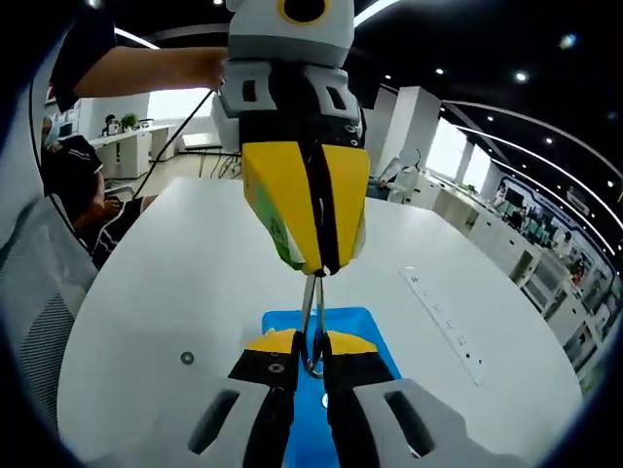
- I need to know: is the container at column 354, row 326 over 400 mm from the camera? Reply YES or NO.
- NO
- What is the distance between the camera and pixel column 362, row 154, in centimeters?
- 8.0 cm from the camera.
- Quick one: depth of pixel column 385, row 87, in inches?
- Close to 136.8 in.
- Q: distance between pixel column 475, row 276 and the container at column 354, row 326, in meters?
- Just about 0.502 m.
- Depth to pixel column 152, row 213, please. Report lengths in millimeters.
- 375 mm or so.
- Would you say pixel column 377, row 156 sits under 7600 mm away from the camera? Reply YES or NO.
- YES
